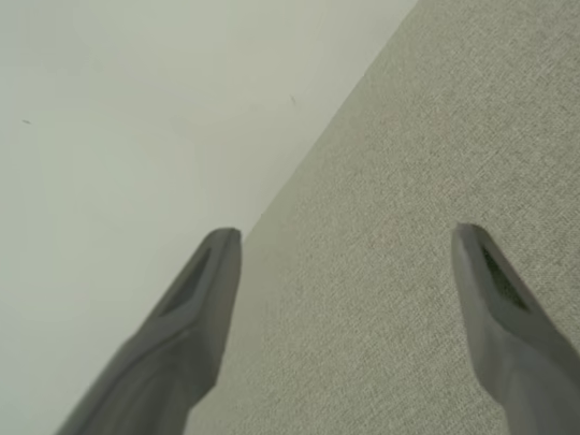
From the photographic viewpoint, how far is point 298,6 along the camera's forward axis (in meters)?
0.598

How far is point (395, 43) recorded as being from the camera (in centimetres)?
41.6

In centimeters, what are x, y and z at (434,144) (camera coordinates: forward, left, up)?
(27.2, -7.7, 3.9)

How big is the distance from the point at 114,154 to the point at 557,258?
618 millimetres

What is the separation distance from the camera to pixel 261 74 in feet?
2.099

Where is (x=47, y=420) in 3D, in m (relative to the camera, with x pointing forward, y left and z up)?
(0.970, 0.420, -0.356)

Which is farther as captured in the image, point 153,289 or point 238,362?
point 153,289

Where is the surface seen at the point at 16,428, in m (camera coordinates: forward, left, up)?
(0.990, 0.482, -0.376)

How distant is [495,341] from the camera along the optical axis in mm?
79

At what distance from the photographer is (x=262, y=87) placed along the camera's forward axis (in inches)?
25.53

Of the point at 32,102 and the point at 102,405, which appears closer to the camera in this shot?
the point at 102,405

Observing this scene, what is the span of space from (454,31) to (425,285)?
174mm

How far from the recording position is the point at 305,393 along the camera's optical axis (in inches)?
11.01

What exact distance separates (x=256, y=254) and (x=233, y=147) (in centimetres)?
26.8

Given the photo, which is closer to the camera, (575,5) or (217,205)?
(575,5)

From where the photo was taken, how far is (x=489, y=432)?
0.174 m

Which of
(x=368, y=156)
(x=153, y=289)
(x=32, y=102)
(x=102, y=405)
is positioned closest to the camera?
(x=102, y=405)

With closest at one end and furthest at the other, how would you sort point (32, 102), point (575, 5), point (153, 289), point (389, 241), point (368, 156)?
point (575, 5) < point (389, 241) < point (368, 156) < point (32, 102) < point (153, 289)

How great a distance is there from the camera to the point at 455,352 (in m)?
0.200

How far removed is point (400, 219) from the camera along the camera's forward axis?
27.1 centimetres

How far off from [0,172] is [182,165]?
0.226 metres

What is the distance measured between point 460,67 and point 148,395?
0.867ft

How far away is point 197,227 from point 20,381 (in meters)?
0.441
